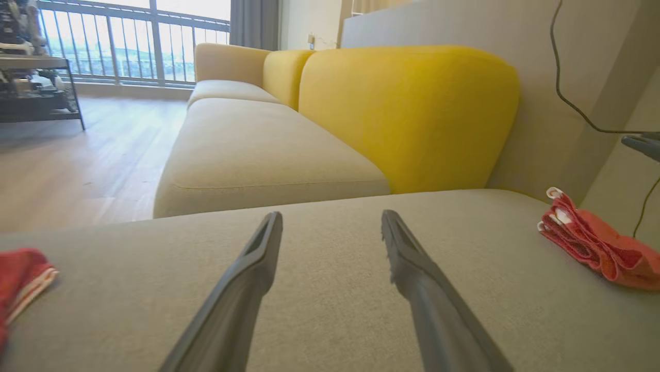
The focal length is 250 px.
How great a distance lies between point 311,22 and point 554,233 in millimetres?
2284

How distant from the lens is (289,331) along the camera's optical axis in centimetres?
19.9

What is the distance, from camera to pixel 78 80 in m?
2.773

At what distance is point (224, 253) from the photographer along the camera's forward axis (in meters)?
0.275

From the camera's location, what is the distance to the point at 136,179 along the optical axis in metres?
1.177

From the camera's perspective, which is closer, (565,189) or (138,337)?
(138,337)

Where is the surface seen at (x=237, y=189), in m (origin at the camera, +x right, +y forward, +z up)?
(-0.194, 0.529, 0.014)

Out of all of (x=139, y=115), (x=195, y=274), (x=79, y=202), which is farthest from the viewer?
(x=139, y=115)

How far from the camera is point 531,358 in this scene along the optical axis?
20.3 cm

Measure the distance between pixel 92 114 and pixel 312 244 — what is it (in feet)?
9.054

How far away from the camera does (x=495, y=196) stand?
1.958ft

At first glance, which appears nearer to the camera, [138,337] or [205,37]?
[138,337]

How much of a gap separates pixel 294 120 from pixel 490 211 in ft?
2.769

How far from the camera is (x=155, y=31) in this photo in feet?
9.459

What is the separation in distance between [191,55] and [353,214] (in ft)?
12.247

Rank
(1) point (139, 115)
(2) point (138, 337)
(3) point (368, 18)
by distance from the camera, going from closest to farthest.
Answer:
(2) point (138, 337)
(3) point (368, 18)
(1) point (139, 115)

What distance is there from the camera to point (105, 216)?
89.5 cm

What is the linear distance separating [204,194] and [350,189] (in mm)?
333

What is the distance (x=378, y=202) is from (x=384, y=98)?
1.490ft

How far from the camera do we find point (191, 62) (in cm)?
313.6

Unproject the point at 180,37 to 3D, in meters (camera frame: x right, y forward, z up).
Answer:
(-1.842, 3.004, 1.942)

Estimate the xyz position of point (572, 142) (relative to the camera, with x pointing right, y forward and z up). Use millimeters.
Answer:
(586, 591, 131)

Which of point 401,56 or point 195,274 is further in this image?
point 401,56
